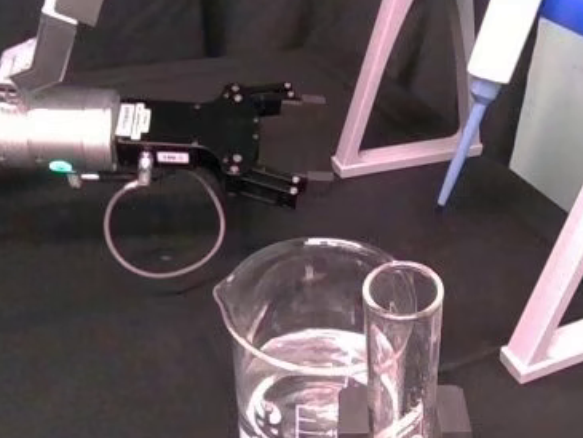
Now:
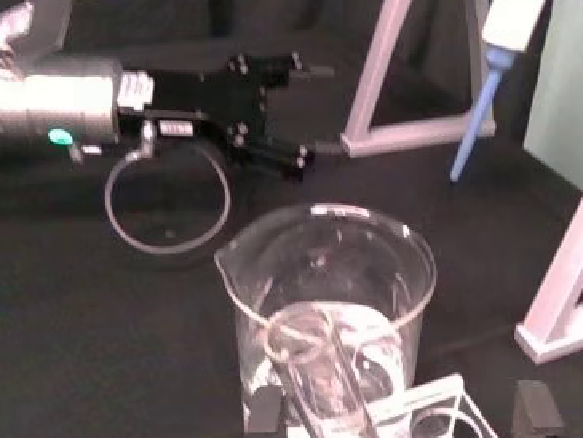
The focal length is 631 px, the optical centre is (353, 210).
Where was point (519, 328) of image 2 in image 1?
[504, 349]
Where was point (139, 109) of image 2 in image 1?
[137, 138]
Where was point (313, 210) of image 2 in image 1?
[307, 241]
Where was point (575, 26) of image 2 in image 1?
[560, 49]
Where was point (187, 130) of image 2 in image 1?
[183, 158]
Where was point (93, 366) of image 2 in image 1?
[93, 390]
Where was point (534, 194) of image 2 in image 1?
[519, 215]
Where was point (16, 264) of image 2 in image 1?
[16, 288]
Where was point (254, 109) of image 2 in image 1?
[248, 138]
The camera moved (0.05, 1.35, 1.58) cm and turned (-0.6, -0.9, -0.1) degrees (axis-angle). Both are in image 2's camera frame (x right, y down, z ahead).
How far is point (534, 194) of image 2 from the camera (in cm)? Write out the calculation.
Same point in image 1: (519, 215)
Lens distortion: small
Corrected for the turn = (519, 215) rotated by (0.6, 0.9, 0.1) degrees = (530, 209)
Shift in y = 209 - 194 = 15 px
Pixels from centre = 209 - 210 = -1 px
Depth = (focal length * move down - pixels from centre * move ahead) / shift = (631 * 1.35 - (-1) * 1.58) / 15 = (851.85 - (-1.58)) / 15 = 853.43 / 15 = 56.9 cm
